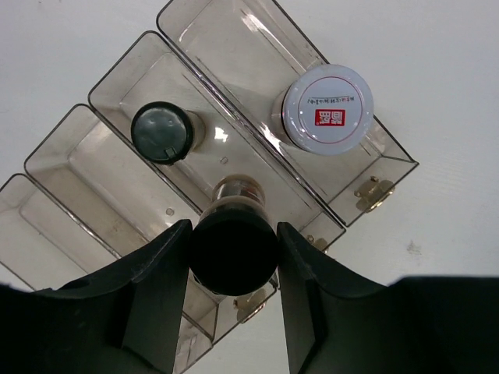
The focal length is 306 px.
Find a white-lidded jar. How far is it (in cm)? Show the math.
Position in the image: (328, 109)
Edge pixels: (309, 152), (339, 66)
Apparent span = √((339 - 309)² + (152 - 66)²) = 91 px
Physical span ≈ 5.9 cm
Depth = focal length · physical span / apparent span = 306 · 5.9 / 91 = 19.8 cm
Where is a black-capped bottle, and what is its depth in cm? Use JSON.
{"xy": [234, 247], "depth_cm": 12.7}
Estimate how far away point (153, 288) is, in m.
0.088
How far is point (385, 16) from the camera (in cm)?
28.2
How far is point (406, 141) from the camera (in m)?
0.305
